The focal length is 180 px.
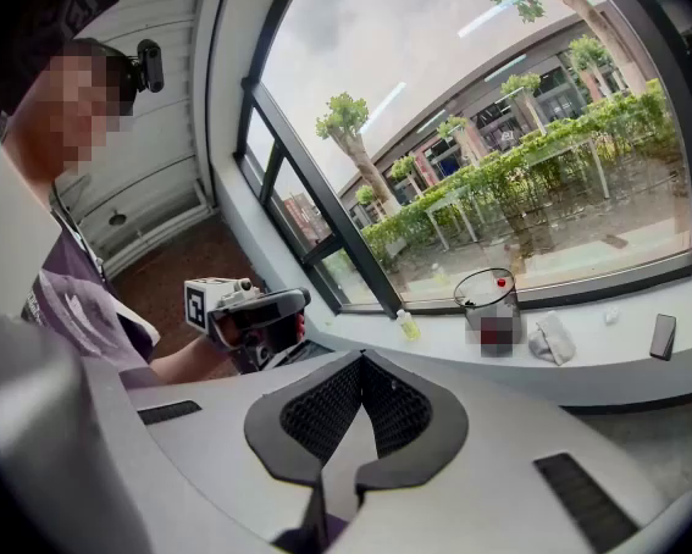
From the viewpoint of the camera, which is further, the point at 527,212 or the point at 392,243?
the point at 392,243

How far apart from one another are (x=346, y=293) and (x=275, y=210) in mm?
989

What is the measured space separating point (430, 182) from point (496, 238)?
0.36 metres

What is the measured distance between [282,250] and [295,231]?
0.946 feet

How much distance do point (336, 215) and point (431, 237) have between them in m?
0.52

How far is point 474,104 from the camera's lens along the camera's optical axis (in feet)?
1.21

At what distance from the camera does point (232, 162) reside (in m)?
1.53

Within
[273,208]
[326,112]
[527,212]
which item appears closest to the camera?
[527,212]

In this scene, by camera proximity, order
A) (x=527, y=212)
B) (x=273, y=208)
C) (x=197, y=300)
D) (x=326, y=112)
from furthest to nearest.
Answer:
(x=273, y=208) → (x=326, y=112) → (x=527, y=212) → (x=197, y=300)

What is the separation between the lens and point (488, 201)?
54.2 cm

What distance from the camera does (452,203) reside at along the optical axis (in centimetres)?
65.0

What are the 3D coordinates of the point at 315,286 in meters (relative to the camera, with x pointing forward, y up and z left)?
(1.776, -0.090, 0.295)

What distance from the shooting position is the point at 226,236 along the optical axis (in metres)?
2.40

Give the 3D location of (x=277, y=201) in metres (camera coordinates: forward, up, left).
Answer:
(1.452, 0.632, 0.592)

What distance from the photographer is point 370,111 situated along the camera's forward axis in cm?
62.2

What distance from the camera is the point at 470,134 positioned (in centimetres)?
44.7

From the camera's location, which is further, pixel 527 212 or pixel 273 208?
pixel 273 208

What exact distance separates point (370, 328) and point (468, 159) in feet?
3.48

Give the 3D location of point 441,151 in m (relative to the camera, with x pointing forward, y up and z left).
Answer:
(0.558, 0.477, -0.362)

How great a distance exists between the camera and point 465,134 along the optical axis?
0.46m

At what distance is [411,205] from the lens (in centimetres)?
78.2

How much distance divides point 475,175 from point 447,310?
61.8 centimetres

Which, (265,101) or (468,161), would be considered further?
(265,101)
